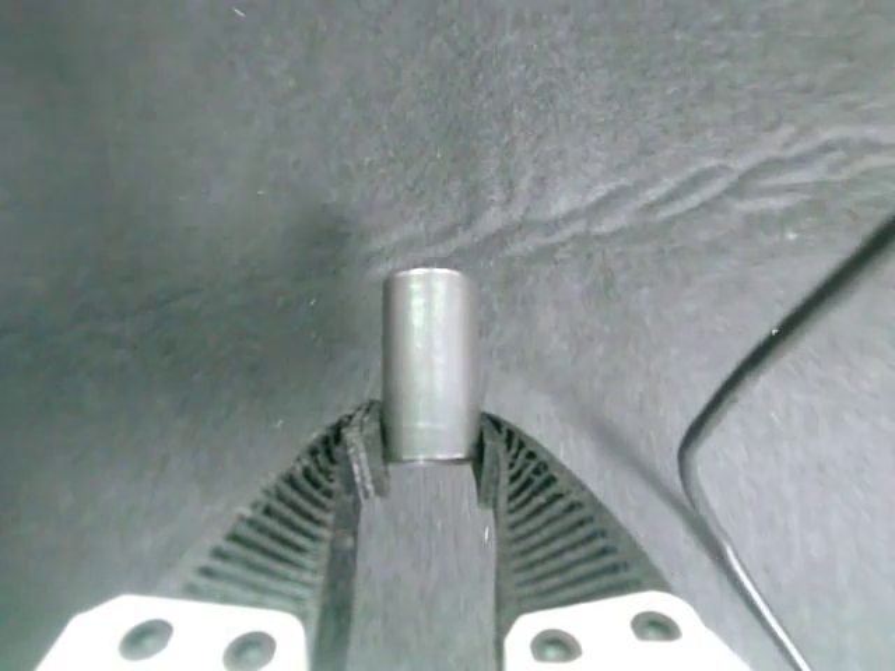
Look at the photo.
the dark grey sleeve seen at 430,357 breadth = 1.9 centimeters
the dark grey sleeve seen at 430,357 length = 3.9 centimeters
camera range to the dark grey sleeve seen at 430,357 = 12.5 centimeters
